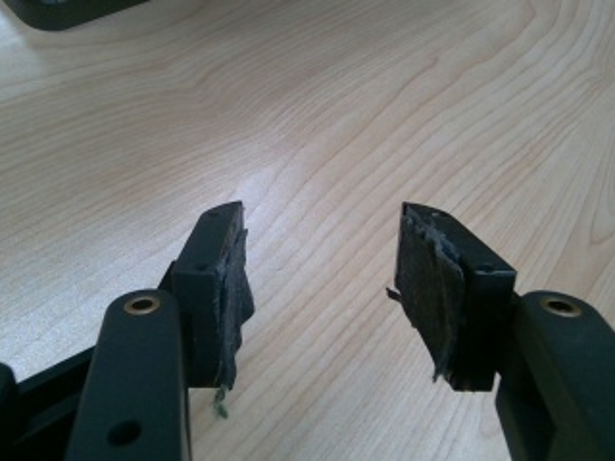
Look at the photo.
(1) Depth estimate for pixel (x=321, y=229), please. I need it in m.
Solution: 0.168m.
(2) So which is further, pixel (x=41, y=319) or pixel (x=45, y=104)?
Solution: Pixel (x=45, y=104).
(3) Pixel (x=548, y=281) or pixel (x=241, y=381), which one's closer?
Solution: Pixel (x=241, y=381).
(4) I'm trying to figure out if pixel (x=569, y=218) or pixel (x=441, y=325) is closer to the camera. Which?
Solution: Pixel (x=441, y=325).
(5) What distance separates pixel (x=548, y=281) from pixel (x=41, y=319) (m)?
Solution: 0.210m.
